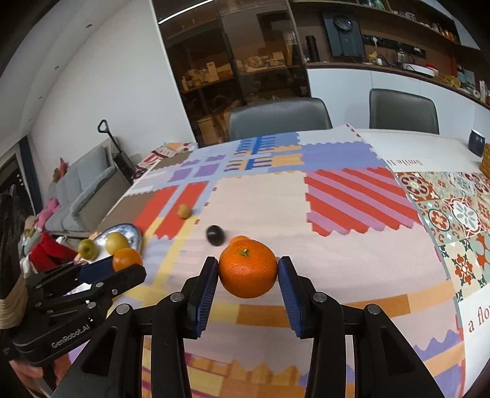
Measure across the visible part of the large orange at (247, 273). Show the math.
Physical size ≈ 3.8 cm
Edges: (247, 239), (247, 298)
Size in pixels = 298 − 239 = 59 px
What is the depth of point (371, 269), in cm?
17.9
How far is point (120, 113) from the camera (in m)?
1.442
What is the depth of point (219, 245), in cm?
26.8
